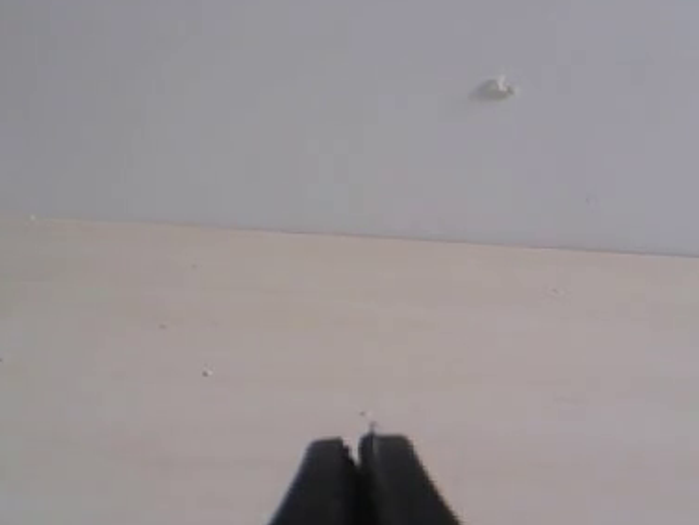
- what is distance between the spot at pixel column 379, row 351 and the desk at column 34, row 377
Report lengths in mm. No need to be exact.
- Somewhere around 200 mm.
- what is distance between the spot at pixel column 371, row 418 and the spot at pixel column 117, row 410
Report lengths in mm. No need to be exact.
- Somewhere around 136 mm.
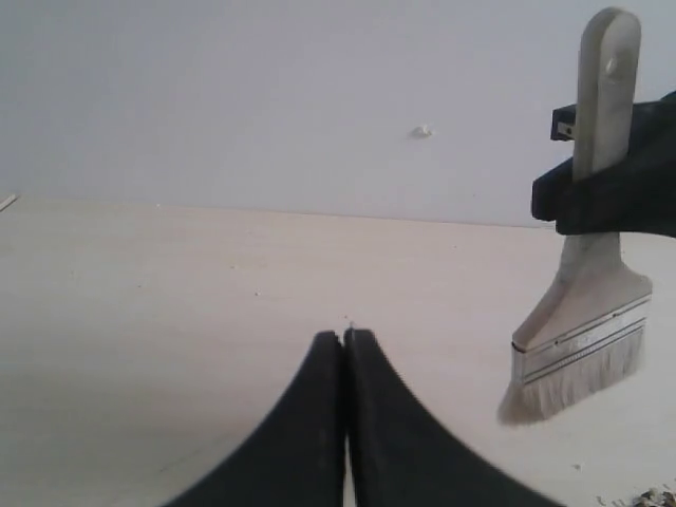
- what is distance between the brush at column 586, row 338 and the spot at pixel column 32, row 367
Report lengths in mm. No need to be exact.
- Somewhere around 404 mm.
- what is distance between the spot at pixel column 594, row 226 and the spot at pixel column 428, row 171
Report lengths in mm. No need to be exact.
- Somewhere around 516 mm.
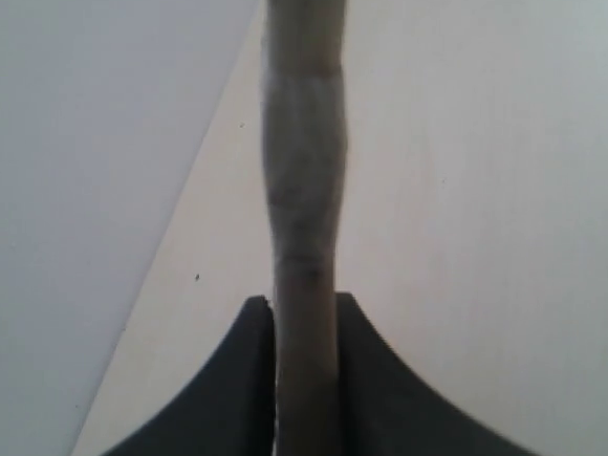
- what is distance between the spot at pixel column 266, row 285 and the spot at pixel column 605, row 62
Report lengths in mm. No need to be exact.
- Somewhere around 159 mm.
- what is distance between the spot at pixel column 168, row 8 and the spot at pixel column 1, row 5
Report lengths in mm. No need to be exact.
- Somewhere around 107 mm.
